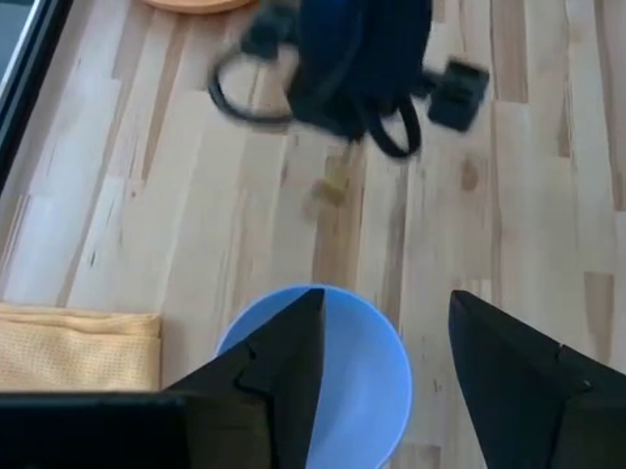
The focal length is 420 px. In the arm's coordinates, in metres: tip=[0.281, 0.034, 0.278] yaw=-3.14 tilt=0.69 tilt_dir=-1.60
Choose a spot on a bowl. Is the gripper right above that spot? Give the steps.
Bowl: at (363, 411)
Where the gripper would land: (361, 364)
Gap right in the image ≈ 0.001 m
Gap up in the image ≈ -0.038 m
Image right, in the arm's axes = (cos(yaw), sin(yaw)) = (cos(-3.14), sin(-3.14)) = (-1.000, -0.002)
Image up, in the arm's axes = (-sin(yaw), cos(yaw)) = (0.002, -1.000)
Move = gap right × image right + gap up × image up = 0.001 × (-1.000, -0.002) + (-0.038) × (0.002, -1.000) = (-0.001, 0.038) m
Target = tip + move = (0.281, 0.034) + (-0.001, 0.038) = (0.280, 0.072) m
Length of the move = √((-0.001)² + 0.038²) = 0.038 m
Lined up (within 0.02 m)? 0.038 ≥ 0.02, so no
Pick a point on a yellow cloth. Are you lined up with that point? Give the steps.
Yellow cloth: at (12, 347)
Where the gripper would land: (361, 364)
Gap right in the image ≈ -0.300 m
Gap up in the image ≈ 0.013 m
Image right, in the arm's axes = (cos(yaw), sin(yaw)) = (cos(-3.14), sin(-3.14)) = (-1.000, -0.002)
Image up, in the arm's axes = (-sin(yaw), cos(yaw)) = (0.002, -1.000)
Move = gap right × image right + gap up × image up = -0.300 × (-1.000, -0.002) + 0.013 × (0.002, -1.000) = (0.300, -0.012) m
Target = tip + move = (0.281, 0.034) + (0.300, -0.012) = (0.581, 0.022) m
Length of the move = √(0.300² + (-0.012)²) = 0.300 m
Lined up (within 0.02 m)? 0.300 ≥ 0.02, so no
